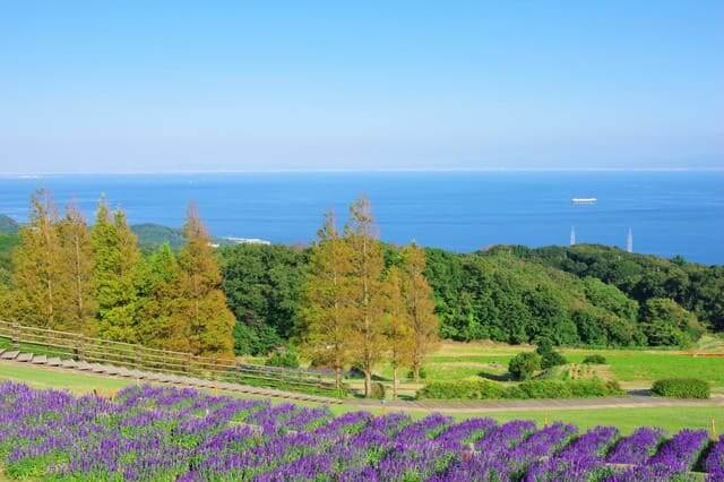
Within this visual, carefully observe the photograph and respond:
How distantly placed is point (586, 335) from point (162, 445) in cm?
5312

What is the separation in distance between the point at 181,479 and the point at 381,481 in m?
2.22

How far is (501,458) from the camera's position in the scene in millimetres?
8750

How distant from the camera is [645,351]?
160 ft

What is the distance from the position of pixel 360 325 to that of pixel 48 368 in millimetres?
12512

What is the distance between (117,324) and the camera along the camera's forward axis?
3034cm

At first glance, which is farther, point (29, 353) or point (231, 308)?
point (231, 308)

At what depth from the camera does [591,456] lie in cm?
935

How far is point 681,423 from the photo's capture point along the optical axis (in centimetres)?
1781

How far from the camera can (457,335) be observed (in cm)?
5581

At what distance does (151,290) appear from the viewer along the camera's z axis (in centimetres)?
3120

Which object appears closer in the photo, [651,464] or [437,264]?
[651,464]

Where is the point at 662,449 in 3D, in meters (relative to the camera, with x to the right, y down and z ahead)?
(5.35, 3.72, 11.55)

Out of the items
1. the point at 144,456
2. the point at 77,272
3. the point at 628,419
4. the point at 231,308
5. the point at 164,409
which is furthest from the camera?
the point at 231,308

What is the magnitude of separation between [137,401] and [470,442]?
270 inches

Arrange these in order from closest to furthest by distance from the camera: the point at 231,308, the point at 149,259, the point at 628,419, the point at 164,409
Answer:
the point at 164,409
the point at 628,419
the point at 149,259
the point at 231,308

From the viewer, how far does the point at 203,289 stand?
2895 centimetres

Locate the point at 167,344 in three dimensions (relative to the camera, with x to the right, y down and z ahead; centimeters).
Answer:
(-846, 452, 2830)

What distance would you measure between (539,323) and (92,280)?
3855cm

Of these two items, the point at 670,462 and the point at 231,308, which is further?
the point at 231,308

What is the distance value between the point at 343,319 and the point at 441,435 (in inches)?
639

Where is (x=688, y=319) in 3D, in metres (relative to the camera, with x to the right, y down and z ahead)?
(29.63, 7.14, 58.88)

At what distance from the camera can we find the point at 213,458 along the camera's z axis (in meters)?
8.11
